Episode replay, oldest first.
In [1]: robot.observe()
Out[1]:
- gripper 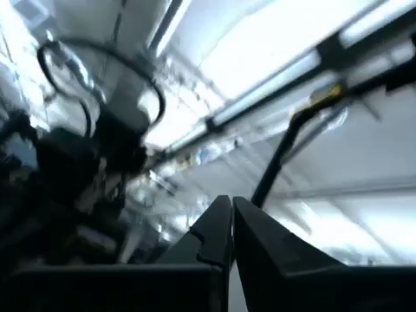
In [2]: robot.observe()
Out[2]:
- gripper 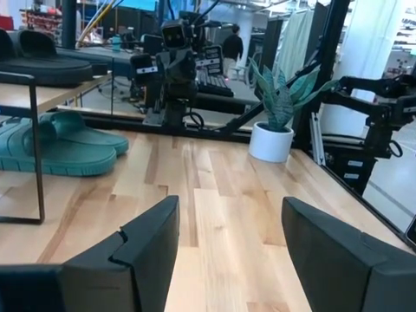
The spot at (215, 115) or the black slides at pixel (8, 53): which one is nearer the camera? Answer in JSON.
{"estimate": "black slides at pixel (8, 53)"}
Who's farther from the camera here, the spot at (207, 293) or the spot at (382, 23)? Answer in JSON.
{"estimate": "spot at (382, 23)"}
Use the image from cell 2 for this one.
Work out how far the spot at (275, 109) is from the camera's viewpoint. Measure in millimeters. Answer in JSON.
{"estimate_mm": 642}
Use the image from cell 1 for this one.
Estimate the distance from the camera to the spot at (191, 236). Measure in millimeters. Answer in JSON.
{"estimate_mm": 72}
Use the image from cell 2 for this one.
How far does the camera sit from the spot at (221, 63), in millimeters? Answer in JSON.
{"estimate_mm": 565}
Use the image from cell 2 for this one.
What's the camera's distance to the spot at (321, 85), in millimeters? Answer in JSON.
{"estimate_mm": 700}
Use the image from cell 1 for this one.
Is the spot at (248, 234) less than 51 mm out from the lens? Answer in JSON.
{"estimate": false}
